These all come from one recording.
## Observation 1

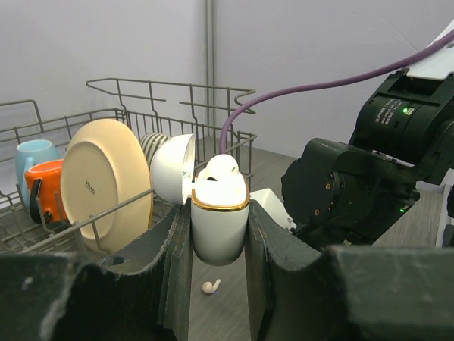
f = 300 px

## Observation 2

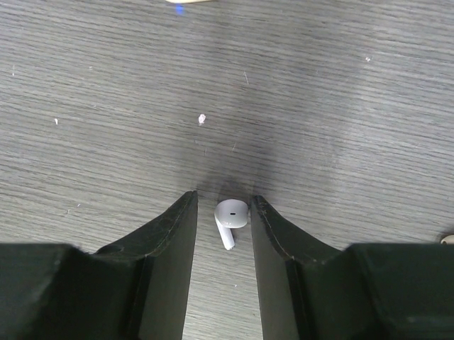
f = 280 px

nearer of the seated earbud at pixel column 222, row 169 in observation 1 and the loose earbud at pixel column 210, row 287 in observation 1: the seated earbud
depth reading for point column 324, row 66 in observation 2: 12.8 centimeters
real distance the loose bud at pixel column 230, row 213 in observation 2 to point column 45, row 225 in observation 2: 11.8 centimeters
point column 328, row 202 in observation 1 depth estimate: 21.9 centimeters
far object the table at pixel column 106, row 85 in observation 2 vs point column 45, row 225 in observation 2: point column 45, row 225 in observation 2
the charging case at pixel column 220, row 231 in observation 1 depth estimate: 10.9 centimeters
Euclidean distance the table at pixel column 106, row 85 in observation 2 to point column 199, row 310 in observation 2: 14.6 centimeters
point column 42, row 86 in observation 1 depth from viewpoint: 63.7 centimeters
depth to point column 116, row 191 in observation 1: 36.6 centimeters
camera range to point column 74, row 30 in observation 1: 65.3 centimeters
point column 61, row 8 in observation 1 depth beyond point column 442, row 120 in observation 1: 38.9 centimeters
